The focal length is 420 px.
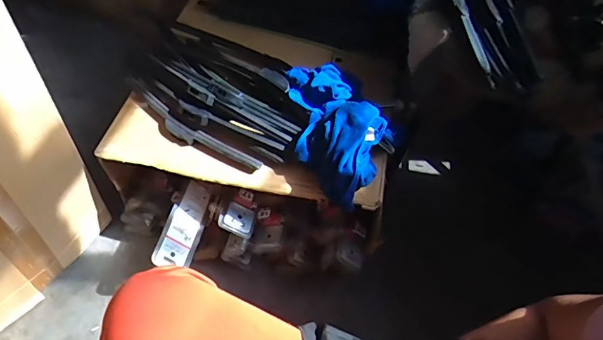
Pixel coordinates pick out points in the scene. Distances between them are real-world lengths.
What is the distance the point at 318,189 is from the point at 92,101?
2.793 feet

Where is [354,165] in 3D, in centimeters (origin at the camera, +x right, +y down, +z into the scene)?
(8.6, -0.7, 69.1)

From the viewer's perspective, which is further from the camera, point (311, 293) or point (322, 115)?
point (311, 293)

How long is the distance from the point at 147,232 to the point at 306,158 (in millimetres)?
423

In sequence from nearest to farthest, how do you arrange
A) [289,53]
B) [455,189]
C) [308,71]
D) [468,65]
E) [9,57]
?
[9,57] < [468,65] < [308,71] < [289,53] < [455,189]

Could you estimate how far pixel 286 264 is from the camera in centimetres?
88.6

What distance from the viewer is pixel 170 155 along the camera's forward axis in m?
0.78

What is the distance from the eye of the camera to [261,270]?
0.90 m

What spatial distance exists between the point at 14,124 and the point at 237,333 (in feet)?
1.58

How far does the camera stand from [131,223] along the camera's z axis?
90.8 cm

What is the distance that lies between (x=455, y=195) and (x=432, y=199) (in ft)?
0.20

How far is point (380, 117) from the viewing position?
736mm

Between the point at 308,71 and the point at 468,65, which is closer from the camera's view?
the point at 468,65

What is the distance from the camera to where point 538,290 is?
1220 mm

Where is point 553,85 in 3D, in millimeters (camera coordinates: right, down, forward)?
(382, -127, 640)

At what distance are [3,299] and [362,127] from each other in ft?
2.27

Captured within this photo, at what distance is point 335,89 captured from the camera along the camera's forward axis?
796 millimetres

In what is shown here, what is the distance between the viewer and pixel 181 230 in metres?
0.81

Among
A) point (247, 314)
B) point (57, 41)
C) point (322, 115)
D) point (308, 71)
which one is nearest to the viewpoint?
point (247, 314)

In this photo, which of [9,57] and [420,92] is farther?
[420,92]

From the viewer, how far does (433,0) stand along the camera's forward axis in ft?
2.54

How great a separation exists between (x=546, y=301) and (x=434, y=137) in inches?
26.25

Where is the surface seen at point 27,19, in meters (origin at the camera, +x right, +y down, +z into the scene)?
(-0.882, -0.482, 1.362)
